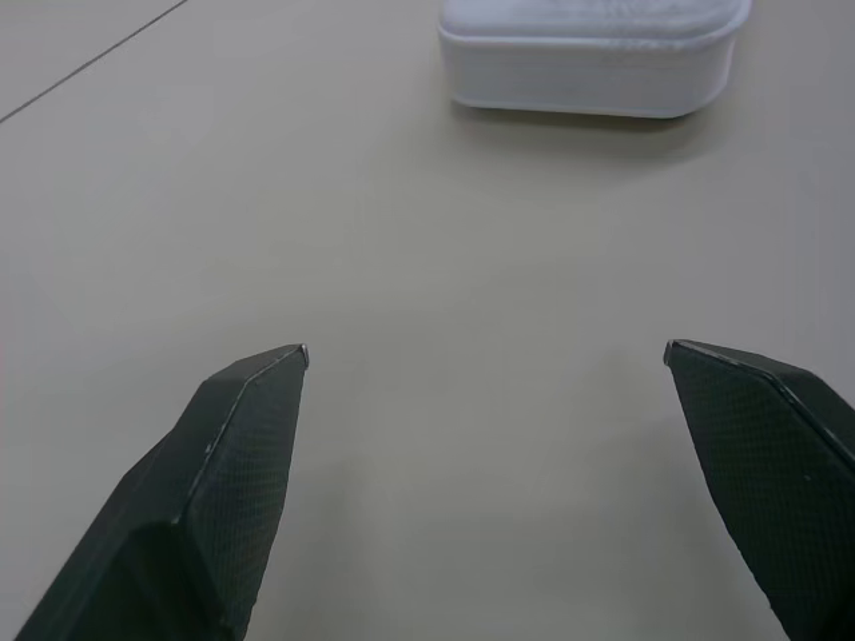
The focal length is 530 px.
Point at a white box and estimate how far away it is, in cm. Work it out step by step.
Location: (648, 59)
Opposite edges: (444, 59), (730, 59)
Span in the image = 730 − 444 = 286 px
True span ≈ 7.8 cm
Distance = focal length × true span / span in the image = 530 × 7.8 / 286 = 14.5 cm
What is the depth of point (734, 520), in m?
0.080
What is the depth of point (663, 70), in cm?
13.8
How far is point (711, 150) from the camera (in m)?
0.154
